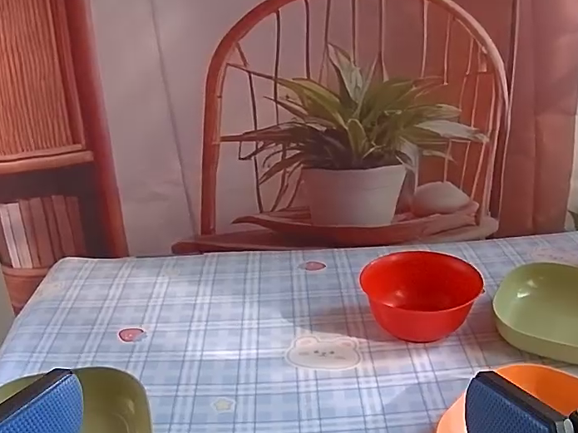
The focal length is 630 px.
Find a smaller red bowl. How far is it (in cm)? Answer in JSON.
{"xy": [437, 280], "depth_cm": 61.5}
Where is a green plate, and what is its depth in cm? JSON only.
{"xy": [566, 313], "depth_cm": 58.2}
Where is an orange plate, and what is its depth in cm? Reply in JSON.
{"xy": [557, 388], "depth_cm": 45.4}
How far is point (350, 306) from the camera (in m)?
0.641
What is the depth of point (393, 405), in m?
0.495
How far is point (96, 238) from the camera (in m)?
0.860
